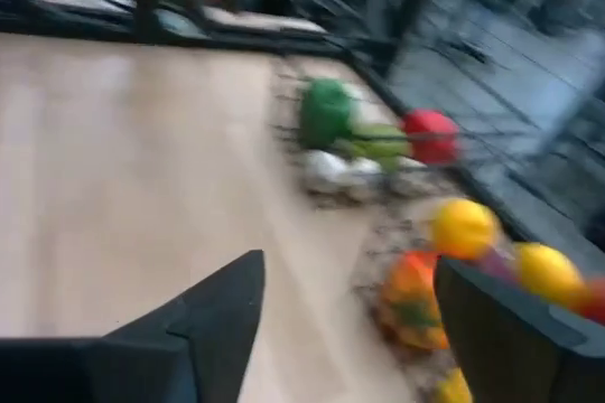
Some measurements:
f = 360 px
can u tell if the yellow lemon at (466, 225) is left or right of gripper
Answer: Right
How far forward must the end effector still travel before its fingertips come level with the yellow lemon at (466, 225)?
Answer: 168 mm
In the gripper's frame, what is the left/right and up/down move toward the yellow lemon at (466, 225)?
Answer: Right: 107 mm, then down: 61 mm
